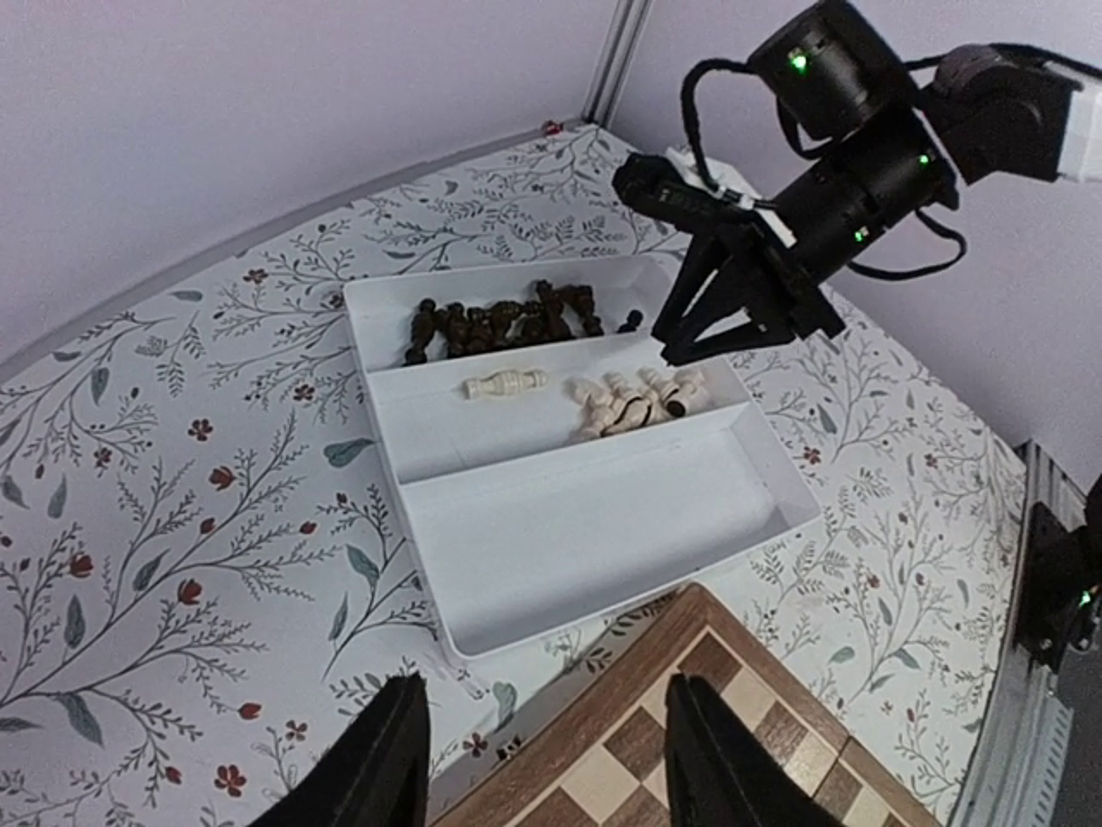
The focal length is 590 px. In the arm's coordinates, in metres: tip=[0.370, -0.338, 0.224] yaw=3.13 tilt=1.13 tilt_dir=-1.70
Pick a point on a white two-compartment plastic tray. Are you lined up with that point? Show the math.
White two-compartment plastic tray: at (541, 529)
Going straight down, the gripper lands at: (441, 765)
Error right in the picture ~ 0.050 m
Error up in the picture ~ 0.143 m
Picture right, in the arm's axes = (cos(yaw), sin(yaw)) = (cos(3.13), sin(3.13)) = (-1.000, 0.012)
Picture up, in the arm's axes = (-sin(yaw), cos(yaw)) = (-0.012, -1.000)
Move = error right * picture right + error up * picture up = 0.050 * (-1.000, 0.012) + 0.143 * (-0.012, -1.000) = (-0.052, -0.142) m
Goal = tip + move = (0.370, -0.338) + (-0.052, -0.142) = (0.318, -0.480) m
Distance to move = sqrt((-0.052)**2 + (-0.142)**2) = 0.151 m
Lined up (within 0.02 m)? 0.151 >= 0.02, so no
